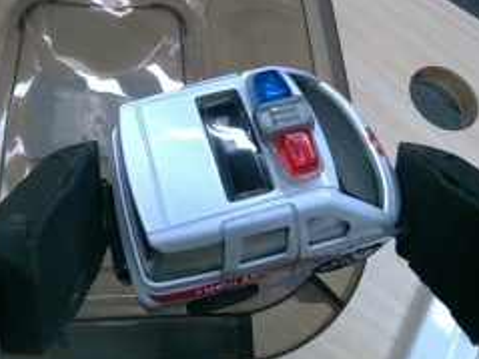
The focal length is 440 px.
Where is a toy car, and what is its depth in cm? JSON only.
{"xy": [255, 191], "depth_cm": 7.4}
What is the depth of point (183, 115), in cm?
8.2
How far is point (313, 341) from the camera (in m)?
0.219
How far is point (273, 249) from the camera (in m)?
0.078
